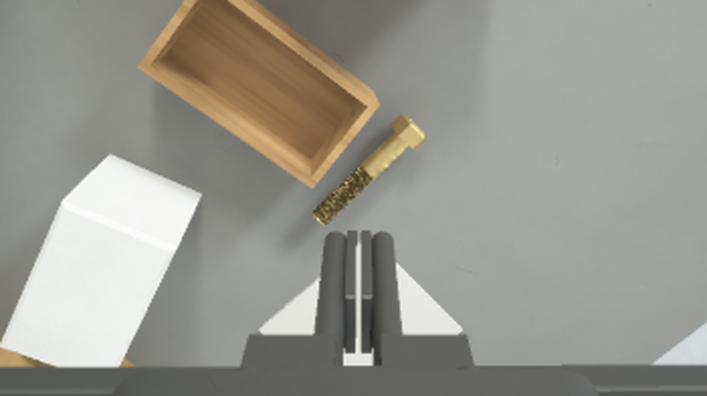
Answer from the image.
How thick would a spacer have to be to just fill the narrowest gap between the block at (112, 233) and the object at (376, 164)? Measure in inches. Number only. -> 1.6
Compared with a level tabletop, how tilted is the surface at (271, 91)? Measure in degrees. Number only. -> 0
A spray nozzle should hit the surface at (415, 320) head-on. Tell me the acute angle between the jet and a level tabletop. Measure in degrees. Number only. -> 90
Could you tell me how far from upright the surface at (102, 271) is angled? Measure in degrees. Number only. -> 90
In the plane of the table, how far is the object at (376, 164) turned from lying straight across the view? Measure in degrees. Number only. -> 45
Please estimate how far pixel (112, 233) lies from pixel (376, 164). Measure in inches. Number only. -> 3.6
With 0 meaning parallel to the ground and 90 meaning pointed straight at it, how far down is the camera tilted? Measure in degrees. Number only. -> 68
